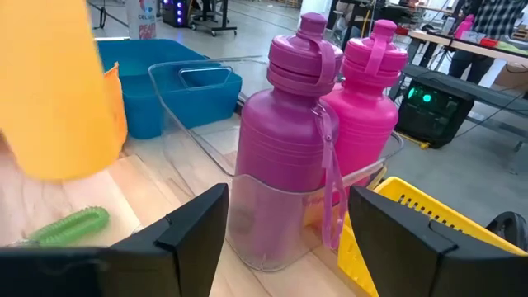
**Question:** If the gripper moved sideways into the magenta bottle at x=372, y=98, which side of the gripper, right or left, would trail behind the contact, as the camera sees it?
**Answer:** Left

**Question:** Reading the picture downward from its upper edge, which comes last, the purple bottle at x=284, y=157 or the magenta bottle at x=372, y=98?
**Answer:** The purple bottle

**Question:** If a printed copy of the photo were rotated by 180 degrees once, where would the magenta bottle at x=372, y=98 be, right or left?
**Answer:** Left

